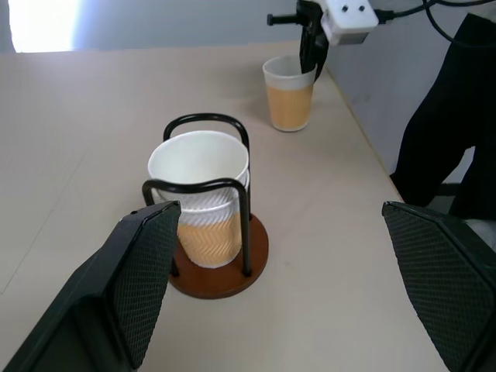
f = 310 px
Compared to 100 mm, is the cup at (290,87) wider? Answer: no
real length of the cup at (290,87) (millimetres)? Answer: 99
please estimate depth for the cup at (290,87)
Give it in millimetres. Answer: 368
